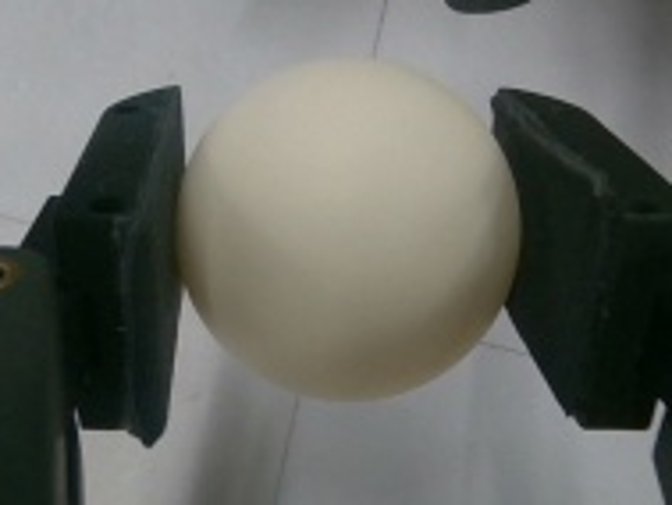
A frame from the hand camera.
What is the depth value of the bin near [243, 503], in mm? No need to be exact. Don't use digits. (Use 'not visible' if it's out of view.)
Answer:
not visible
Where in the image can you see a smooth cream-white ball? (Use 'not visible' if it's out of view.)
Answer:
[346, 225]
